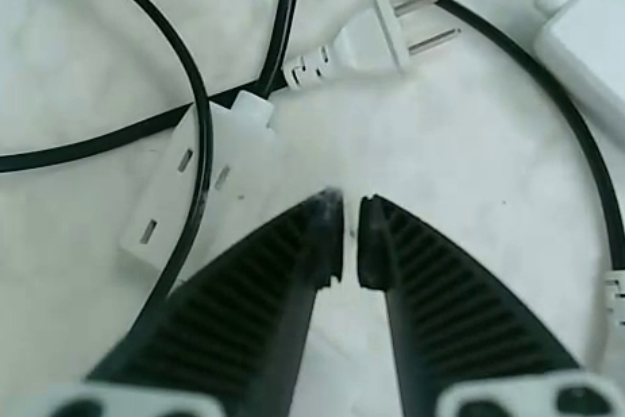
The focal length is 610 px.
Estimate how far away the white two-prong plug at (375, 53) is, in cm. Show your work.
Real size ≈ 1.9 cm
Opposite edges: (352, 19), (389, 73)
Size in pixels = sqrt((389 - 352)^2 + (73 - 19)^2) = 65 px
Distance from the camera = focal length * real size / size in pixels = 610 * 1.9 / 65 = 17.8 cm
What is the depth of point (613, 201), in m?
0.165
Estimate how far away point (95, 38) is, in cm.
19.7
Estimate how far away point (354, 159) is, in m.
0.180
